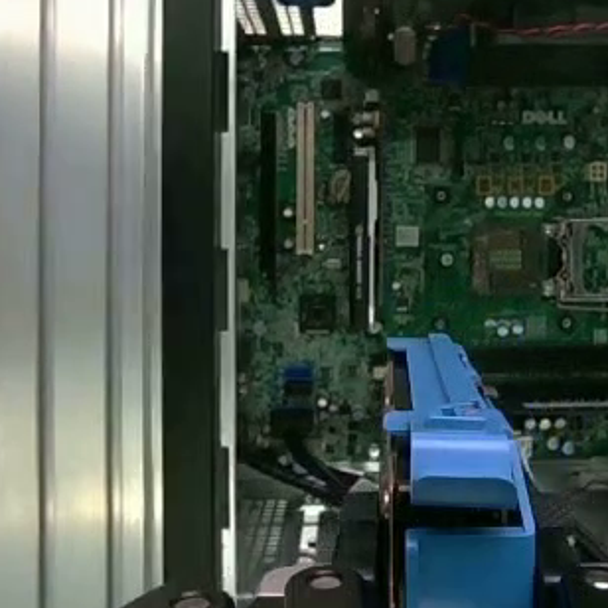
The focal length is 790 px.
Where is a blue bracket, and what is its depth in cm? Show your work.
Position in the image: (470, 535)
Endpoints: (413, 518), (529, 510)
Size in the image = √((529 - 413)² + (518 - 510)²) = 116 px
Real size ≈ 1.9 cm
Depth = focal length · real size / size in the image = 790 · 1.9 / 116 = 12.9 cm
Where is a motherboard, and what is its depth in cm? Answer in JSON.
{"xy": [413, 204], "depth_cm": 45.7}
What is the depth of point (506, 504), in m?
0.128
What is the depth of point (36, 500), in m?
0.460
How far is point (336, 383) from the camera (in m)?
0.453
